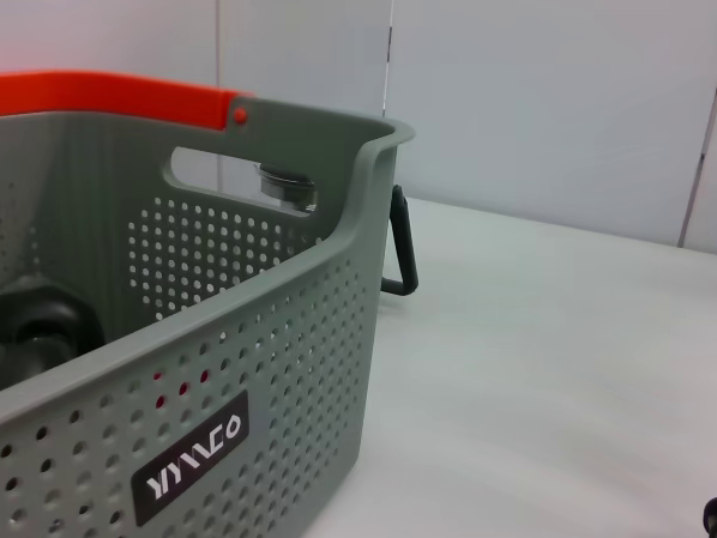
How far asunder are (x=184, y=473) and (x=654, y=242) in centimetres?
74.4

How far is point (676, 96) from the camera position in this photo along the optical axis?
2.652 ft

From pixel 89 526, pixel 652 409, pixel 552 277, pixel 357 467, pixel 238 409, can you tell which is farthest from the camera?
pixel 552 277

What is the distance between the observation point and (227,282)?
462mm

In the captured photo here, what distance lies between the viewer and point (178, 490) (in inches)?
9.64

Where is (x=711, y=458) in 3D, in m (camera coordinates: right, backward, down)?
(0.215, -0.448, 0.116)

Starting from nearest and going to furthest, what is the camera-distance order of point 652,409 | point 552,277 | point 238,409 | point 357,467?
1. point 238,409
2. point 357,467
3. point 652,409
4. point 552,277

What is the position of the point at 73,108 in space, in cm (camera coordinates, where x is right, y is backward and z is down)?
(-17.6, -45.7, -10.0)

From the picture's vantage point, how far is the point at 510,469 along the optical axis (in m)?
0.423

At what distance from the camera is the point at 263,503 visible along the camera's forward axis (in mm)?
301

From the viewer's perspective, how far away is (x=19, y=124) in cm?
43.7

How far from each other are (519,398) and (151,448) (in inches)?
12.75

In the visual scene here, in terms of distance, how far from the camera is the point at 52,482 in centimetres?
19.8

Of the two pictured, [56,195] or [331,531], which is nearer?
[331,531]

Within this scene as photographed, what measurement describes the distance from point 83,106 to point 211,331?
0.919 ft

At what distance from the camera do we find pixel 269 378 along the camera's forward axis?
0.281m

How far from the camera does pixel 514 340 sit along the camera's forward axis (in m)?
0.583

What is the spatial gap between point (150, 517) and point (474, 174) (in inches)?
29.86

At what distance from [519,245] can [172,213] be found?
1.483ft

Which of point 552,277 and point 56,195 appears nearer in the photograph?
point 56,195

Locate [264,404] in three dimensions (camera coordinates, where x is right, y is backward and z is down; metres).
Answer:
(-0.036, -0.283, 0.053)

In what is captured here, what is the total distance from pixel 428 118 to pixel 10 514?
814mm

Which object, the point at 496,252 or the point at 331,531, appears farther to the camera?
the point at 496,252
